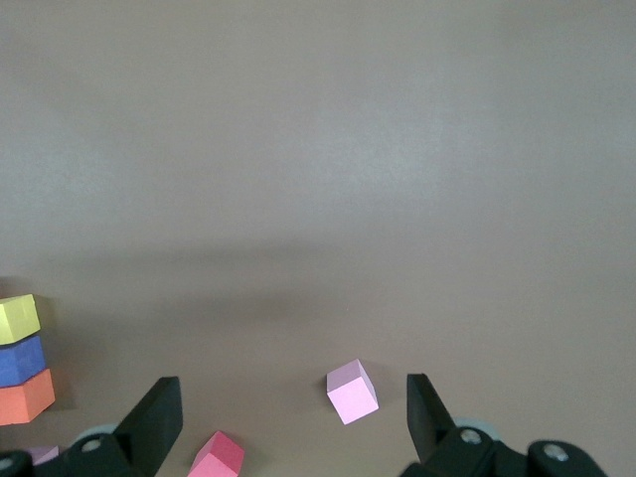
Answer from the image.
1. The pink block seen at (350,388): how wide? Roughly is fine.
7 centimetres
